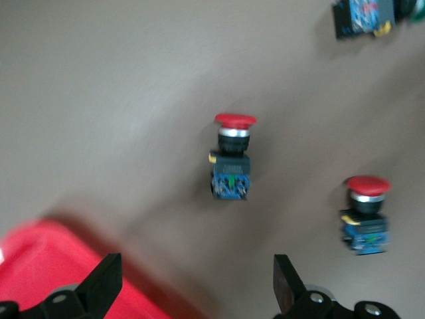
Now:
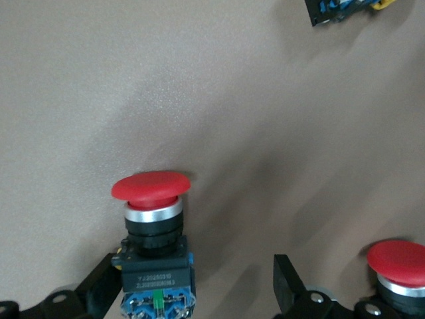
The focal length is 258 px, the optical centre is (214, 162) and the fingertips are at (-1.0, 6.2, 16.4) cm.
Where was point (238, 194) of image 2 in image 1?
[277, 135]
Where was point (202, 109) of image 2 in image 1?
[264, 82]
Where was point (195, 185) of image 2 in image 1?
[255, 125]
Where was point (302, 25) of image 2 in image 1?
[330, 38]
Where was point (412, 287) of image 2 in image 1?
[373, 196]
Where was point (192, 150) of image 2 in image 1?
[255, 105]
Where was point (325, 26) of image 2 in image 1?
[343, 40]
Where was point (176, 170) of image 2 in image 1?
[244, 115]
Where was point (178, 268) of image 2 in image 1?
[245, 164]
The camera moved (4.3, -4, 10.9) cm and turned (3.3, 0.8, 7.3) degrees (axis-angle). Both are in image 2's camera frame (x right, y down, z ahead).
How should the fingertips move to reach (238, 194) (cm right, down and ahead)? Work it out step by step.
Same point in image 1: (277, 135)
Lens distortion: small
With the camera's turn undone = (277, 135) rotated by (-3.3, -0.8, -7.3) degrees = (270, 142)
Parallax in y = 142 - 194 = -52 px
Pixels from centre = 142 - 162 = -20 px
Depth = (focal length * move down - pixels from centre * move ahead) / parallax = (258 * (-4) - (-20) * 10.9) / (-52) = (-1032 - (-218)) / (-52) = -814 / (-52) = 15.7 cm
Right of the camera = (x - centre x) * depth / focal length = (238 - 214) * 15.7 / 258 = 1.5 cm
Down from the camera = (y - centre y) * depth / focal length = (194 - 162) * 15.7 / 258 = 1.9 cm
Offset = (right, down, depth) - fingertips = (1.5, 1.9, 15.7) - (-1.0, 6.2, 16.4) = (2.5, -4.3, -0.7) cm
Between the fingers? no
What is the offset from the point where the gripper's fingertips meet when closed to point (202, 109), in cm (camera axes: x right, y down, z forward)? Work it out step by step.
Same point in image 1: (264, 82)
Lens distortion: small
With the camera's turn undone = (264, 82) rotated by (-3.3, -0.8, -7.3) degrees = (250, 93)
Parallax in x = 250 - 202 = 48 px
Pixels from centre = 250 - 214 = 36 px
Depth = (focal length * move right - pixels from centre * move ahead) / parallax = (258 * 4.3 - 36 * 10.9) / 48 = (1109.4 - 392.4) / 48 = 717 / 48 = 14.9 cm
Right of the camera = (x - centre x) * depth / focal length = (202 - 214) * 14.9 / 258 = -0.7 cm
Down from the camera = (y - centre y) * depth / focal length = (109 - 162) * 14.9 / 258 = -3.1 cm
Offset = (right, down, depth) - fingertips = (-0.7, -3.1, 14.9) - (-1.0, 6.2, 16.4) = (0.3, -9.3, -1.5) cm
Between the fingers? no
